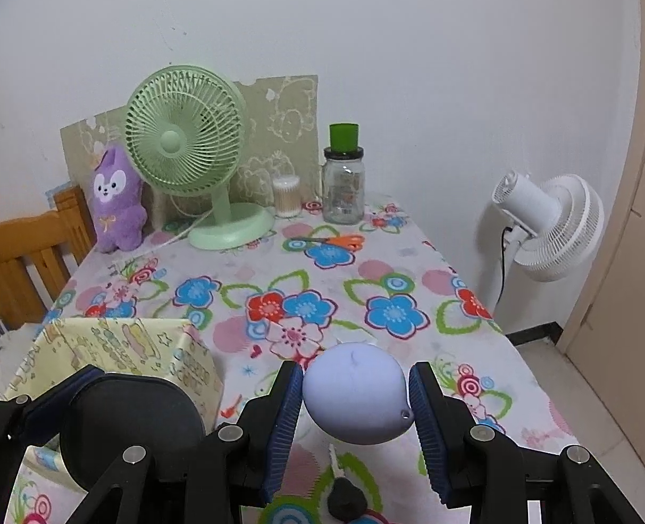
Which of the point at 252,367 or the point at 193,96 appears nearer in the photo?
the point at 252,367

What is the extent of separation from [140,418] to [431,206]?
2.615 feet

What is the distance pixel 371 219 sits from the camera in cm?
63.5

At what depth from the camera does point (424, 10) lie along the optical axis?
526 millimetres

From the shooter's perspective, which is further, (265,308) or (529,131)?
(529,131)

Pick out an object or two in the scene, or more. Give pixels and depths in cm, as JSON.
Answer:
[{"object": "floral tablecloth", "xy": [385, 265], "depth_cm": 49.7}, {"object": "green fan", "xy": [183, 148], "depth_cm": 42.7}, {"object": "white wall", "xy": [411, 31], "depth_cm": 55.4}]

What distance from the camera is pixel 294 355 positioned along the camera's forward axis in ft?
1.158

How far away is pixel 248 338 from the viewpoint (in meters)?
0.378

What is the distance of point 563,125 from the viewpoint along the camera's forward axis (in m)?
0.691

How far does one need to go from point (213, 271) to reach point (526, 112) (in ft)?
2.717

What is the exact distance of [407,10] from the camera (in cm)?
52.6

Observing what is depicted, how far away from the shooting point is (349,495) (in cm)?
21.1

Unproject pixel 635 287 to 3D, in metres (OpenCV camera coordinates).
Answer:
(1.085, 0.061, 0.749)

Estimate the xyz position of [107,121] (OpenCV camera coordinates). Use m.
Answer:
(-0.474, -0.312, 0.553)

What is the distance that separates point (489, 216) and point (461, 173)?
0.566ft

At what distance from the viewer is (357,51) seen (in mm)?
575

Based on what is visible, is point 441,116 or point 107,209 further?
point 441,116

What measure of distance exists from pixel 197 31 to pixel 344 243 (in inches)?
20.78
